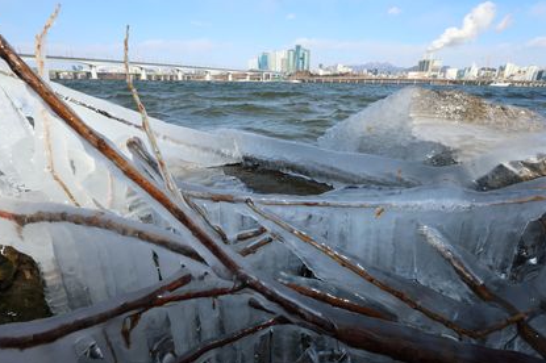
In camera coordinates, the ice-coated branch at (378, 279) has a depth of 63.7 cm.
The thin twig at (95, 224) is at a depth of 62.4 cm.
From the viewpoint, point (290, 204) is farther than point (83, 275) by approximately 11.0 cm.
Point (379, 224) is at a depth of 82.9 cm.
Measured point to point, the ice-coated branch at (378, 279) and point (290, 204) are 26.1 cm apart.
